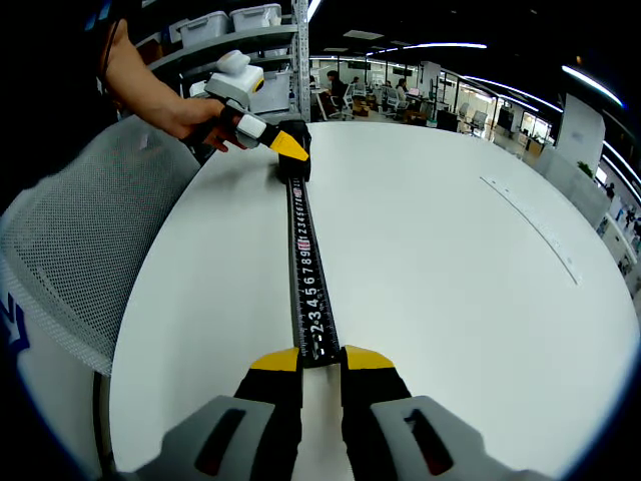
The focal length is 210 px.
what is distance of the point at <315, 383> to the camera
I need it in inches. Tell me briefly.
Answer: Somewhere near 4.5 inches.
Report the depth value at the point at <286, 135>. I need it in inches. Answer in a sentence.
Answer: The point at <286, 135> sits about 9.3 inches away.
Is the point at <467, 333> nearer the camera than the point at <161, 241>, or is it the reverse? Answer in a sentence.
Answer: The point at <467, 333> is closer to the camera.
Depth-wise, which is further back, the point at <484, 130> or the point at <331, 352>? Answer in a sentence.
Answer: It would be the point at <484, 130>.
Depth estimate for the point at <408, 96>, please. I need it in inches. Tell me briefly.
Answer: 155.8 inches from the camera.
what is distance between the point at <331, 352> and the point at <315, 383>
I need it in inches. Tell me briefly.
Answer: 1.0 inches or so.
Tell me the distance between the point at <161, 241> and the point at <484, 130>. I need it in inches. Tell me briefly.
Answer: ~244.8 inches
